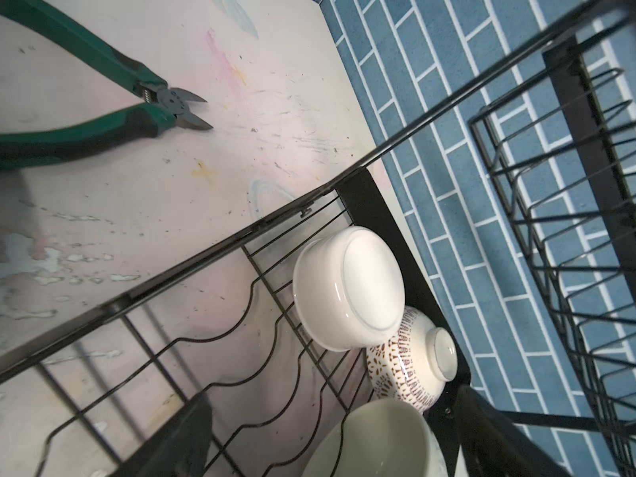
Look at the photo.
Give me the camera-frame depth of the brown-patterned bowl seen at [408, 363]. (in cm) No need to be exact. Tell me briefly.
About 25 cm.

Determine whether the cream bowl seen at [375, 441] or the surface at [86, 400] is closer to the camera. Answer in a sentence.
The surface at [86, 400] is in front.

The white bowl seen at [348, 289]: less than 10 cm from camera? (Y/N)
N

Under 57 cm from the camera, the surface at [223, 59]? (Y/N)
Y

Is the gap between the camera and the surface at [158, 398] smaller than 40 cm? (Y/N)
Y

